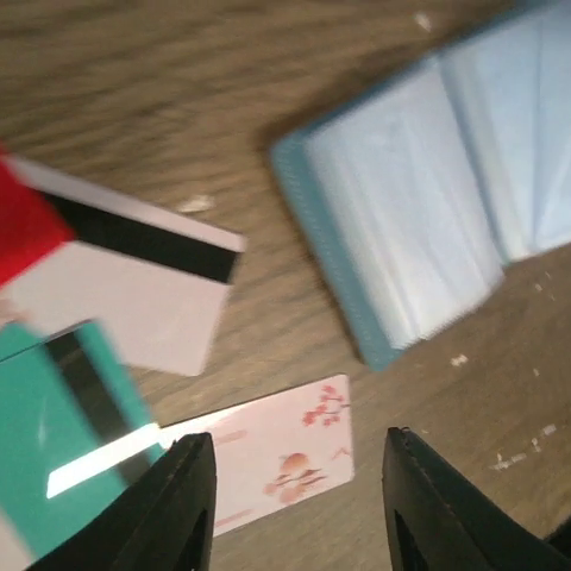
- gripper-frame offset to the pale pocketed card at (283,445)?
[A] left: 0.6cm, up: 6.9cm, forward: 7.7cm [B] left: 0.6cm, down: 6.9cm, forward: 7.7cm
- [B] left: 0.6cm, down: 6.9cm, forward: 7.7cm
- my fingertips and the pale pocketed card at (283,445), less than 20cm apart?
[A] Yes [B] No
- [A] Yes
